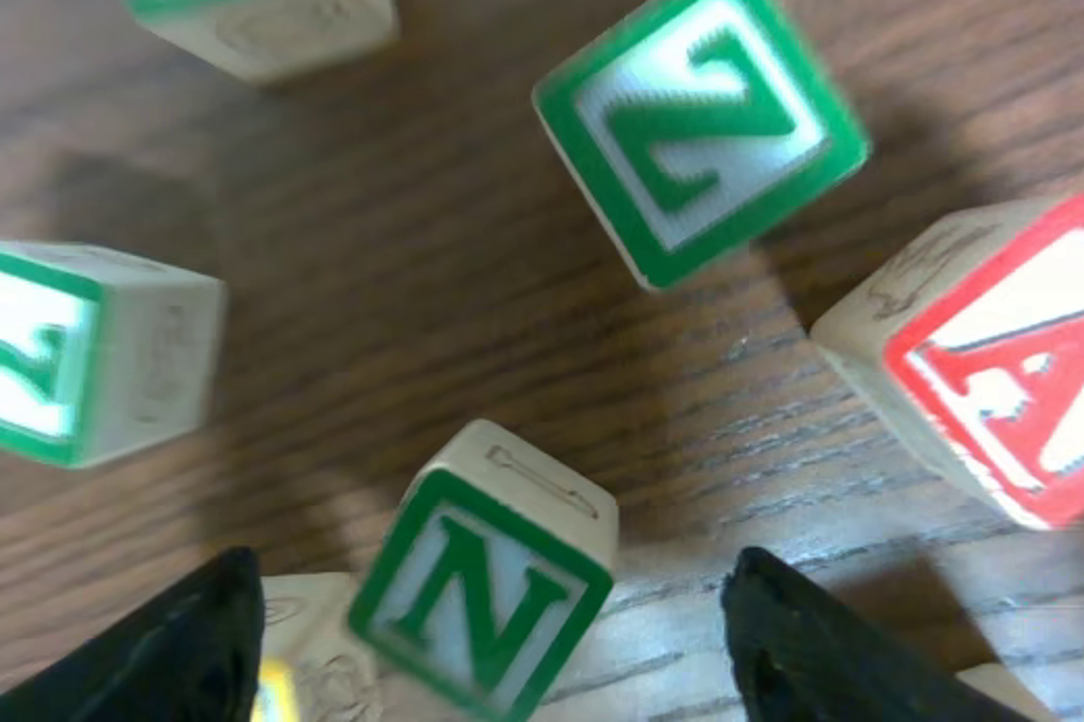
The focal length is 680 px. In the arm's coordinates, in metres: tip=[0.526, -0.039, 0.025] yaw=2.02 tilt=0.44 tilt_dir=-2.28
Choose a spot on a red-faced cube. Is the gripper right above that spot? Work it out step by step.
Red-faced cube: pixel (985, 340)
Going straight down, the gripper lands at: (481, 587)
Gap right in the image ≈ 0.059 m
Gap up in the image ≈ 0.036 m
Image right, in the arm's axes = (cos(yaw), sin(yaw)) = (cos(2.02), sin(2.02)) = (-0.434, 0.901)
Image up, in the arm's axes = (-sin(yaw), cos(yaw)) = (-0.901, -0.434)
Move = gap right × image right + gap up × image up = 0.059 × (-0.434, 0.901) + 0.036 × (-0.901, -0.434) = (-0.058, 0.038) m
Target = tip + move = (0.526, -0.039) + (-0.058, 0.038) = (0.468, -0.001) m
Length of the move = √((-0.058)² + 0.038²) = 0.069 m
Lined up (within 0.02 m)? 0.069 ≥ 0.02, so no
